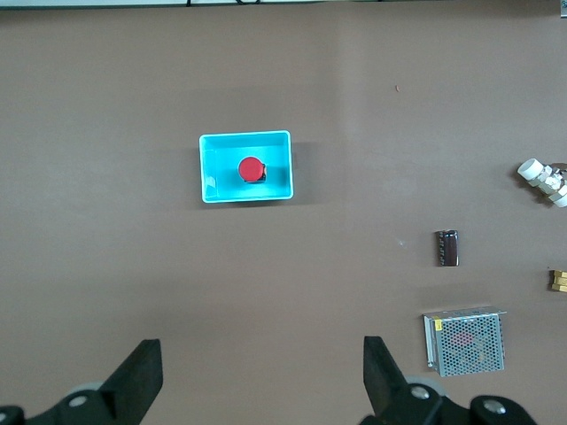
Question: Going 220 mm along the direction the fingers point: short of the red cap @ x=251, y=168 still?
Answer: yep

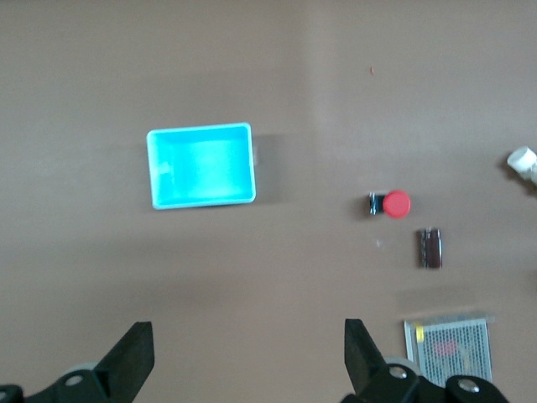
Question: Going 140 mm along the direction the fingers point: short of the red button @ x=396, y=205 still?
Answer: yep

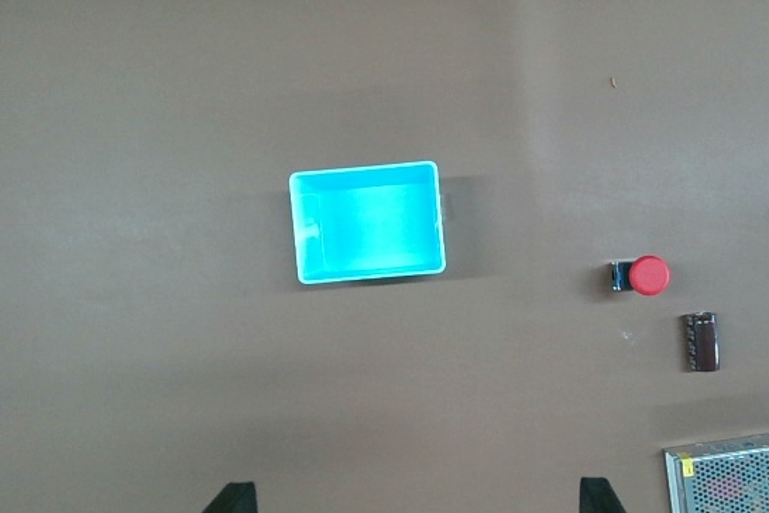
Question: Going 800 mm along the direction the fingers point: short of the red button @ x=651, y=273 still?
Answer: nope

